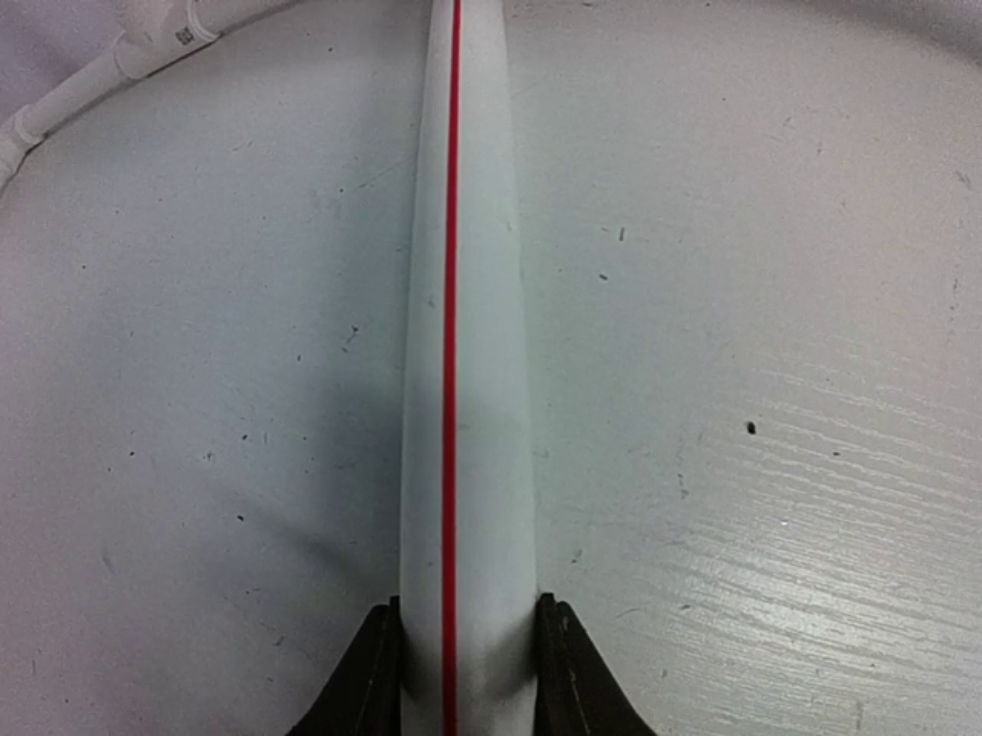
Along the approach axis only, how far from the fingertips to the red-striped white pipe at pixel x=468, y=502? ~1.8 cm
